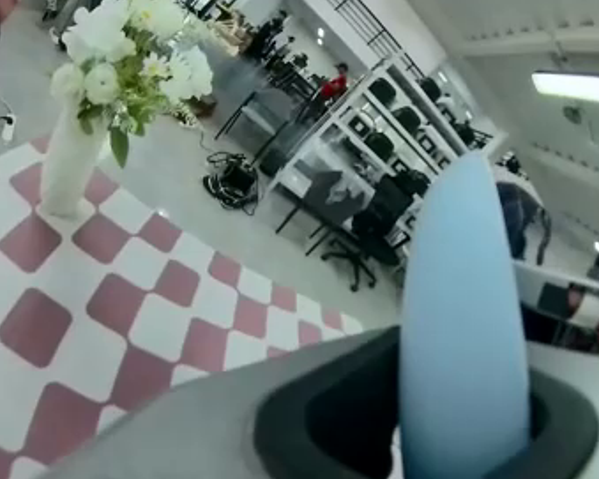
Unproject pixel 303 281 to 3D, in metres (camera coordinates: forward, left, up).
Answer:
(2.156, -0.021, -0.329)

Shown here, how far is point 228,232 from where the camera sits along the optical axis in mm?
2017

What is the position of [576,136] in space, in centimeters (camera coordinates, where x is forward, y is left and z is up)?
(178.7, -310.8, 114.9)

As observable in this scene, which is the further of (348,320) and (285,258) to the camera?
(285,258)

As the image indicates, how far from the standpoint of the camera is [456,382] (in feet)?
0.238

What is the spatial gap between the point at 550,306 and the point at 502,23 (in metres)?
3.065

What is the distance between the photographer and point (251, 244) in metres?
2.082

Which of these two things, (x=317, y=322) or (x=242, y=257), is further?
(x=242, y=257)

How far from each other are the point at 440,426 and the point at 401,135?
292.8 cm

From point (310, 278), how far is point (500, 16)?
3062 millimetres

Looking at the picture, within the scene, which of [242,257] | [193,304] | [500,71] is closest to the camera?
[193,304]

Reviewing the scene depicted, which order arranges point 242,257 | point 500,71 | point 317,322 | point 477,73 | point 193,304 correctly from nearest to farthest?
point 193,304, point 317,322, point 242,257, point 500,71, point 477,73

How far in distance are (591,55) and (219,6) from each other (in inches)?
279.87

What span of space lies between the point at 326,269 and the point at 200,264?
2004mm

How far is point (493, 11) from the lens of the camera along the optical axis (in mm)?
1505

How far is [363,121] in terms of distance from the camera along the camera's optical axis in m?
2.609

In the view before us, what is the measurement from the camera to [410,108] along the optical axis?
248.9 centimetres

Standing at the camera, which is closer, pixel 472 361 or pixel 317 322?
pixel 472 361

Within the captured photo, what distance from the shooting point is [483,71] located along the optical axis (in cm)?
254.2

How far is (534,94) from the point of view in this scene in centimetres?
196.0

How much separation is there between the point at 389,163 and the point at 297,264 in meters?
1.559

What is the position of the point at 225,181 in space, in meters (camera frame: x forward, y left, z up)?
(2.263, 0.618, 0.457)

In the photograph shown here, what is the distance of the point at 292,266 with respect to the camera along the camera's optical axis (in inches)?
87.26
